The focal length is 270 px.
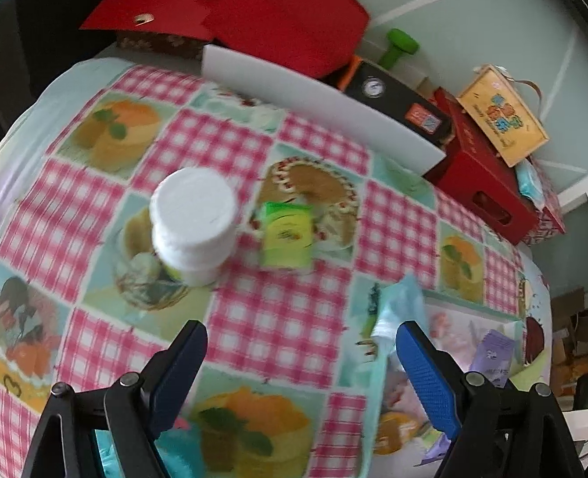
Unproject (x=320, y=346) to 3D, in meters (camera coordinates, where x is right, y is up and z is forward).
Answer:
(0.025, -0.100, 0.236)

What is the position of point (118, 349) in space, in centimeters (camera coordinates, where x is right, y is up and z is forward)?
(-15.0, -9.1, 17.8)

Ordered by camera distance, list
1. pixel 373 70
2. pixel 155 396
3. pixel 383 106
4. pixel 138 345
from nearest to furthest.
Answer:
pixel 155 396 < pixel 138 345 < pixel 373 70 < pixel 383 106

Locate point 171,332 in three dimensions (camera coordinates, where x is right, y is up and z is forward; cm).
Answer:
(-10.4, -7.7, 20.1)

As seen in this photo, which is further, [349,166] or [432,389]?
[349,166]

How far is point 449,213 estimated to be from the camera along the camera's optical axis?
36.8 cm

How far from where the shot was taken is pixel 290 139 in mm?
313

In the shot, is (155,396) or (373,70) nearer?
(155,396)

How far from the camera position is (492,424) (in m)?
0.04

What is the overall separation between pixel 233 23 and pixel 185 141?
0.656 feet

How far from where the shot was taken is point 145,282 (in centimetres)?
20.9

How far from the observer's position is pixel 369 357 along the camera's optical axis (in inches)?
9.65

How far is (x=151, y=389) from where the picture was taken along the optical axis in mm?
64

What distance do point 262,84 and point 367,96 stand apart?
15.3 centimetres

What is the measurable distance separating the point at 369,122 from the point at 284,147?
0.499 feet

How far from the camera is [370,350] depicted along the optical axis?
248 millimetres

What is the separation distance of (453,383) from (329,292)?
195 mm

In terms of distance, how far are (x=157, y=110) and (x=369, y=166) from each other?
28.1cm

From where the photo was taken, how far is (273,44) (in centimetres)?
30.2

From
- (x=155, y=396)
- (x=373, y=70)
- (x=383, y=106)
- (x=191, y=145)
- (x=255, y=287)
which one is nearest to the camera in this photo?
(x=155, y=396)

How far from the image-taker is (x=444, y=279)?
31.7 centimetres

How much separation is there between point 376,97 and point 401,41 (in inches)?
10.34
